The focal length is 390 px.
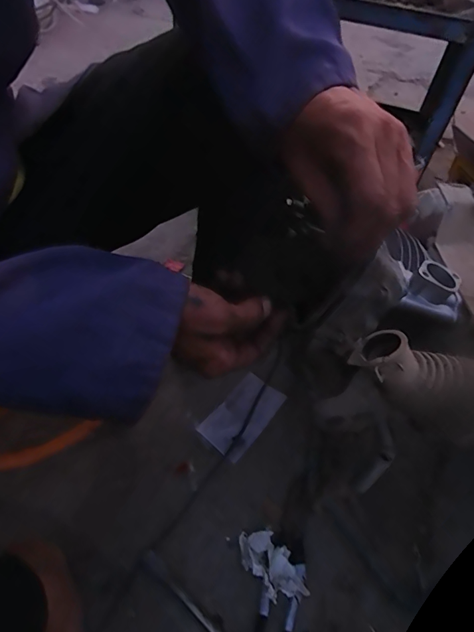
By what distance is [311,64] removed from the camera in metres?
0.27

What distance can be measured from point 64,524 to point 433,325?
0.50 metres

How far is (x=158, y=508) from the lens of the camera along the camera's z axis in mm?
521

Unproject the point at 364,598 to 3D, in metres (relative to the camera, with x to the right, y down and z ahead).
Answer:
(0.147, 0.325, 0.454)

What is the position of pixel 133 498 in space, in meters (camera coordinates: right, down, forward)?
(-0.138, 0.244, 0.528)

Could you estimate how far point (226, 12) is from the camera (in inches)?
11.18

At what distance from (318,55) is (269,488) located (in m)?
0.49

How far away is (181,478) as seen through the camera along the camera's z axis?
0.55 m

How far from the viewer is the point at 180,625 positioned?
0.43 m

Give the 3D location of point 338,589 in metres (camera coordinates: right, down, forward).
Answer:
(0.119, 0.319, 0.461)

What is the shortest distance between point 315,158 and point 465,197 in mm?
240

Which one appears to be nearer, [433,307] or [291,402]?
[433,307]

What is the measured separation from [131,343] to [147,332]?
0.01 metres

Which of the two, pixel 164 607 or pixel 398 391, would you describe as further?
pixel 164 607

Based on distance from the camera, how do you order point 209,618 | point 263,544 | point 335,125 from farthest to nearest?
point 263,544, point 209,618, point 335,125

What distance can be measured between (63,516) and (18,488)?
7.7cm

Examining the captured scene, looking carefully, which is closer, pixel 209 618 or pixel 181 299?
pixel 181 299

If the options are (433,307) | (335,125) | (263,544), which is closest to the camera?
(335,125)

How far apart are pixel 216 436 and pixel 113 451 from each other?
0.15m

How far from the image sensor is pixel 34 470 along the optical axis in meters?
0.55

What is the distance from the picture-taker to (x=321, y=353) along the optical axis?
687mm

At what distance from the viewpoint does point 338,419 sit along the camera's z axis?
41.6 cm

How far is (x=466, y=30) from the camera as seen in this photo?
2.308ft
